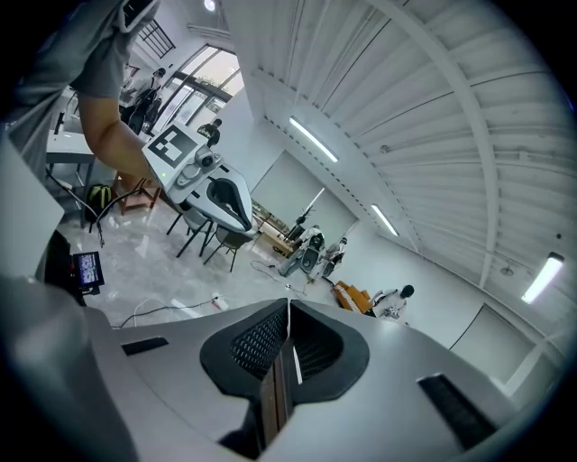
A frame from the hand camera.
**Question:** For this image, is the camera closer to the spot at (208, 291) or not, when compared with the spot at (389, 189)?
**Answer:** yep

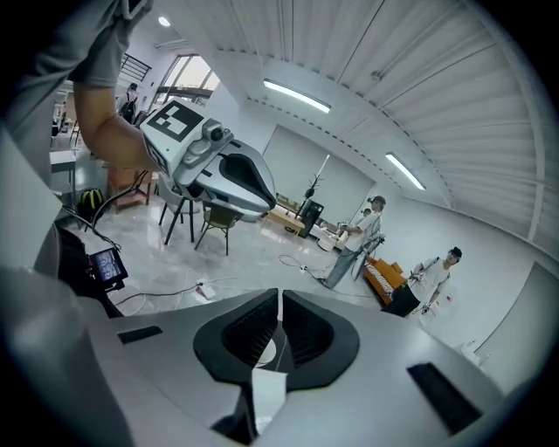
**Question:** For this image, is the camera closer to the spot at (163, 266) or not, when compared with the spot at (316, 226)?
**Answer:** yep

